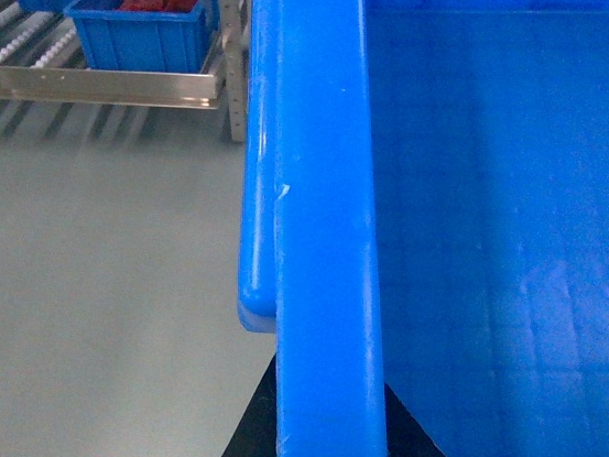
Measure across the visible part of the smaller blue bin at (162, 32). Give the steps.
Physical span ~ 36.9 cm
Edges: (78, 32), (210, 32)
Span in the image = 210 - 78 = 132 px
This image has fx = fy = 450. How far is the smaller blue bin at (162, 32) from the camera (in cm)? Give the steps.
Depth = focal length * physical span / span in the image = 450 * 36.9 / 132 = 125.8 cm
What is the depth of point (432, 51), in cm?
26.0
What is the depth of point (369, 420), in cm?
6.6
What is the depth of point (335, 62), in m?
0.074
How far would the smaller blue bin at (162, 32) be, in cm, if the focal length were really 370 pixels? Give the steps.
Depth = focal length * physical span / span in the image = 370 * 36.9 / 132 = 103.4 cm
